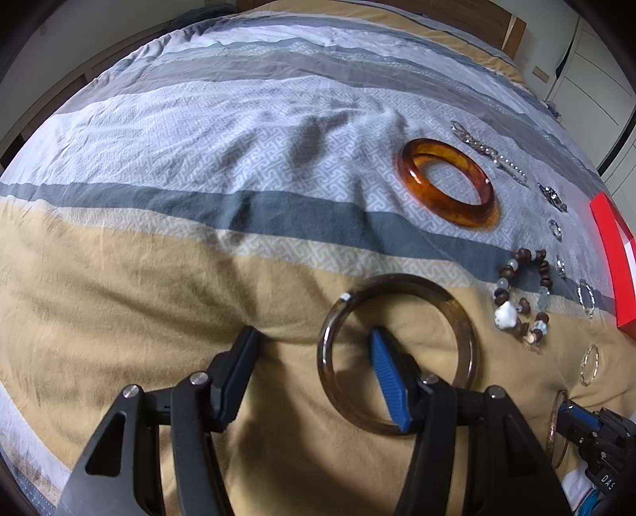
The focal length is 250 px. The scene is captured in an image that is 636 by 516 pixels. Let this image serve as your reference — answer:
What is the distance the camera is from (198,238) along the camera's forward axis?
0.369 feet

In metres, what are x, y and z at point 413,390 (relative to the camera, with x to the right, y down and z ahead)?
(0.032, 0.040, 0.068)

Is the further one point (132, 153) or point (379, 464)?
point (132, 153)

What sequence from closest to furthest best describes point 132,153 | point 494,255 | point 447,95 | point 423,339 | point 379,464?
point 379,464, point 423,339, point 494,255, point 132,153, point 447,95

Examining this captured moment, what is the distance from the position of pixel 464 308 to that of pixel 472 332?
0.01m

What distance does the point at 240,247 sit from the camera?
113 mm

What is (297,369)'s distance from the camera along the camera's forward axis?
0.296 feet

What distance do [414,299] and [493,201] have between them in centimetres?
10.0

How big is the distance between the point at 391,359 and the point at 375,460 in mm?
45

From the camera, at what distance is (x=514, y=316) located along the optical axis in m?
0.10

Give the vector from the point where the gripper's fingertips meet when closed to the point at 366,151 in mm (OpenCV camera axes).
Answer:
(35, -112, 17)

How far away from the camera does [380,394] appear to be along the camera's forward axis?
0.290ft

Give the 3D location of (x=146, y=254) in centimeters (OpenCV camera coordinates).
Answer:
(-8.8, -0.7, 10.5)

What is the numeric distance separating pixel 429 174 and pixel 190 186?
0.16 metres

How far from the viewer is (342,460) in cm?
7.3

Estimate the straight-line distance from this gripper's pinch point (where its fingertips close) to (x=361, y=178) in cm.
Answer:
9.2

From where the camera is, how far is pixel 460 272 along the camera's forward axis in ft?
0.37

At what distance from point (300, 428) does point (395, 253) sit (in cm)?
9.0

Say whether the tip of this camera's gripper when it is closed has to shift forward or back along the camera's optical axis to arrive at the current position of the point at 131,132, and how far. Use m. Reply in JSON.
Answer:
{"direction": "forward", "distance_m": 0.028}

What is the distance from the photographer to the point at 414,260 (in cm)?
11.5

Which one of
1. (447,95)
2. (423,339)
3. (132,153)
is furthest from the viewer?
(447,95)

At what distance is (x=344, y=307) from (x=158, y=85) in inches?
14.43

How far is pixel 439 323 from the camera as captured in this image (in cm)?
10.2

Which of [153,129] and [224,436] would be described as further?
[153,129]

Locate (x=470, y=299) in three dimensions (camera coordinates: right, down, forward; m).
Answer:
(0.079, 0.017, 0.106)

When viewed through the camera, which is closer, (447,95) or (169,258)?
(169,258)

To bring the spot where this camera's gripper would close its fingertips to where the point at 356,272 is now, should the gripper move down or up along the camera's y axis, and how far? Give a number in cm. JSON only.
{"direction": "up", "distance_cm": 3.2}
